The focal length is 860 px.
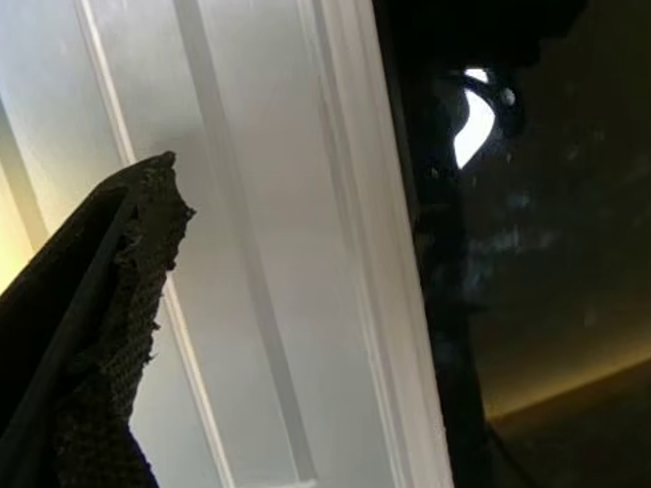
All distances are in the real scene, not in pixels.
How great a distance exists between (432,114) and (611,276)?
0.209 feet

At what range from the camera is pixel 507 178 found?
0.202 m

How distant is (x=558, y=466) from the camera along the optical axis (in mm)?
241

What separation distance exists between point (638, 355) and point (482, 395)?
0.141 ft

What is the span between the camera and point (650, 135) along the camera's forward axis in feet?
0.642

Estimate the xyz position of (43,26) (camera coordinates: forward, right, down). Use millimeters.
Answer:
(146, -46, -36)

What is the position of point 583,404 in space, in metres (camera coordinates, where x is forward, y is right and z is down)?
(0.232, 0.070, 0.044)

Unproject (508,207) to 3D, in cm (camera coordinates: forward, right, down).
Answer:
(20.5, 4.4, -0.9)

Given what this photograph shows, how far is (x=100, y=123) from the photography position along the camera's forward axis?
0.498ft

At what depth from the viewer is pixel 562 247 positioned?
0.210 metres

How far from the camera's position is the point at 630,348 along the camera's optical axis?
0.734 ft

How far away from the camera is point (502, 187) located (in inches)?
8.00

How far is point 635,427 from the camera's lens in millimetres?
236

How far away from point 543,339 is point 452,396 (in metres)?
0.028

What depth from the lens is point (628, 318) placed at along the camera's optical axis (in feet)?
0.719

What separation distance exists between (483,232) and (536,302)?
0.025 meters
